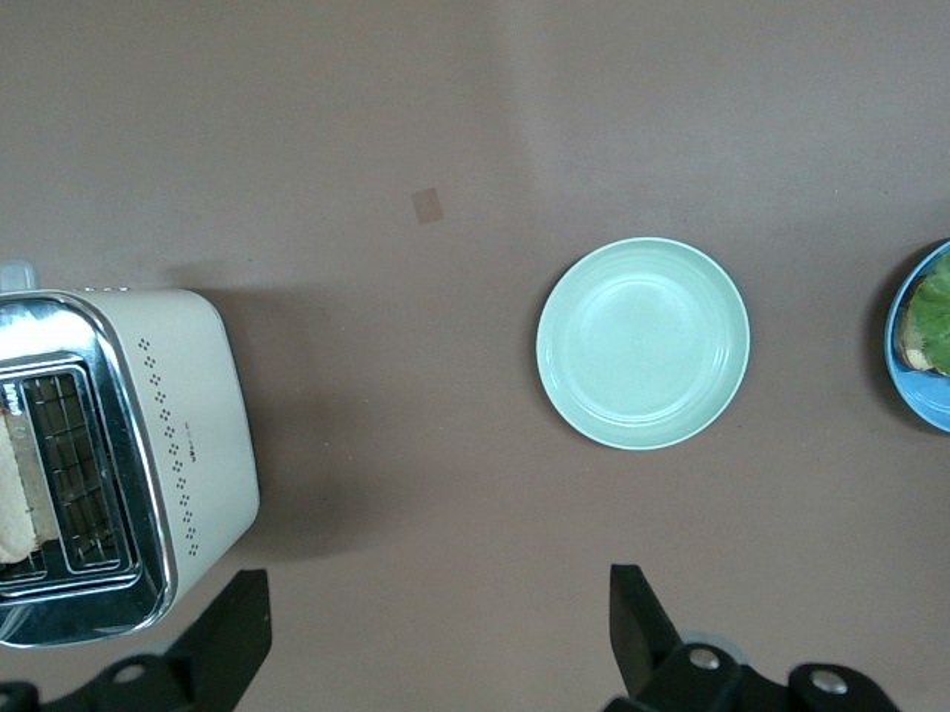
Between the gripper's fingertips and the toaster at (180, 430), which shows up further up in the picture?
The toaster at (180, 430).
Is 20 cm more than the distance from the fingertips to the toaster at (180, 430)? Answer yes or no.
No.
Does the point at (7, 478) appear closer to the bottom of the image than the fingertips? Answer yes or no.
No.
